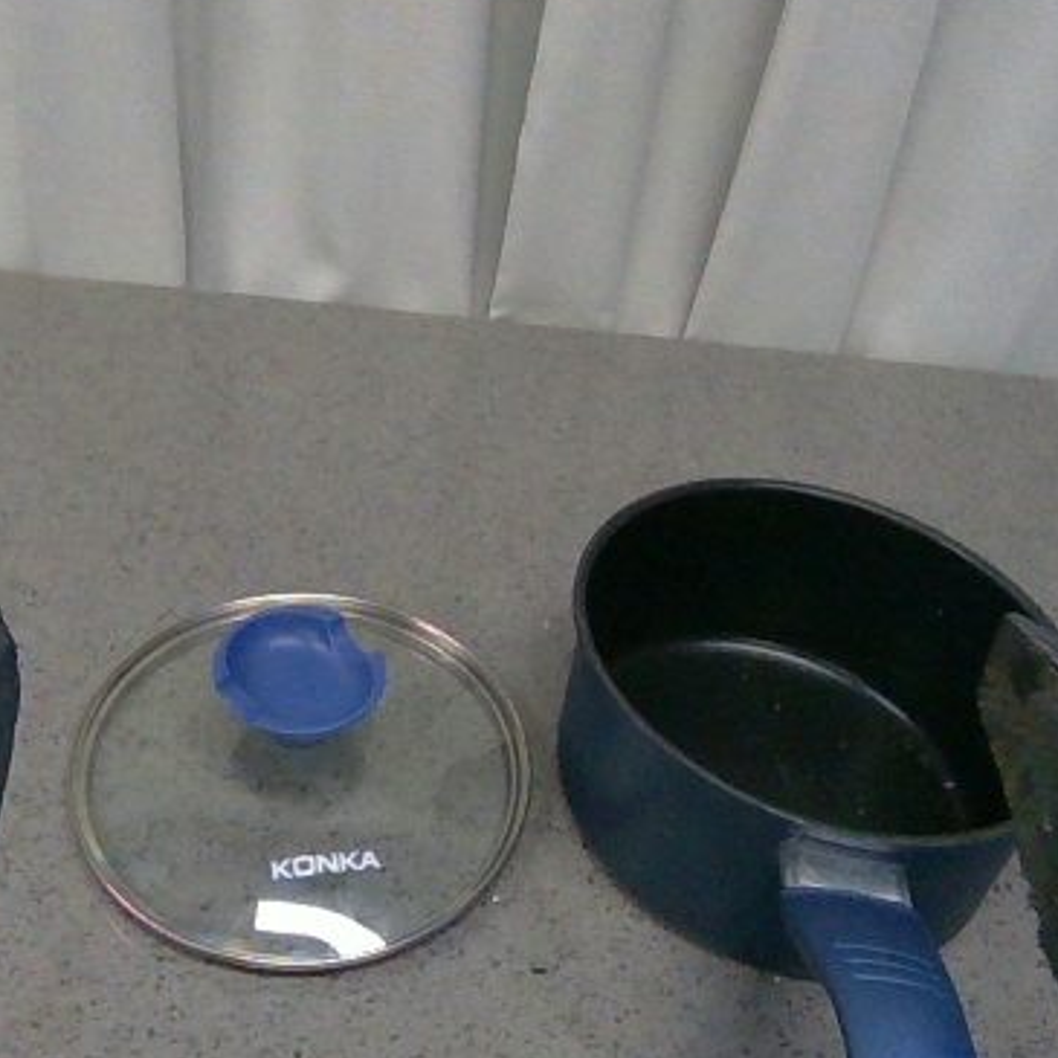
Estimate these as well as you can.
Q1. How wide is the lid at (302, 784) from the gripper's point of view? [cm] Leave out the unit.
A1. 16.6

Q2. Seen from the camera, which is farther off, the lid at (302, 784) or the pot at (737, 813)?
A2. lid

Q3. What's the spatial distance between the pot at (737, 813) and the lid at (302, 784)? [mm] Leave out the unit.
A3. 162

